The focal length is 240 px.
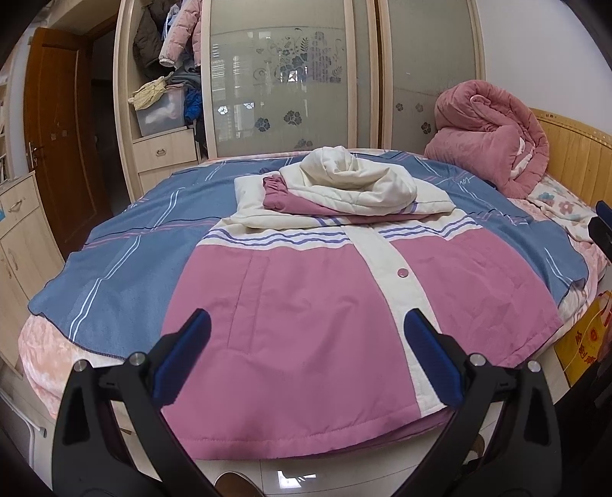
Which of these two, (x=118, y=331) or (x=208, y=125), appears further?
(x=208, y=125)

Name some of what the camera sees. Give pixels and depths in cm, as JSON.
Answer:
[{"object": "blue striped sheet", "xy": [126, 245], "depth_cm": 36.0}, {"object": "rolled pink quilt", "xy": [493, 134], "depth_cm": 68.0}]

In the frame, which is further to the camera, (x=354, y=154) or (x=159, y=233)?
(x=354, y=154)

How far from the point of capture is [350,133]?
1.179 meters

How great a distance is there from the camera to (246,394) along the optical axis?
16.2 centimetres

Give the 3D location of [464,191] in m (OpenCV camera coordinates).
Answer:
(0.529, -0.172, 0.651)

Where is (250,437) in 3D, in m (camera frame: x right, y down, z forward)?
(-0.044, 0.154, 0.134)

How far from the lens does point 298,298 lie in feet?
0.792

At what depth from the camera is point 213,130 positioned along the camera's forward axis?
1.063m

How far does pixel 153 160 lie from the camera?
1.125m

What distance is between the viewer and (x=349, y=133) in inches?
46.42

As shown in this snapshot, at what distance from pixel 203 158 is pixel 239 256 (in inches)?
44.78

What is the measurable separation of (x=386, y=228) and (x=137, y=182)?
4.753 feet

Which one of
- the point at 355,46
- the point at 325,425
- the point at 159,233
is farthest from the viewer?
the point at 355,46

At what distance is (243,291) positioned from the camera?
0.804 feet

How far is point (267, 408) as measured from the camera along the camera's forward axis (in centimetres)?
15.6

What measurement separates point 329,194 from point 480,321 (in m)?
0.314

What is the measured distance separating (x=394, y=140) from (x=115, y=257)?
1.399m
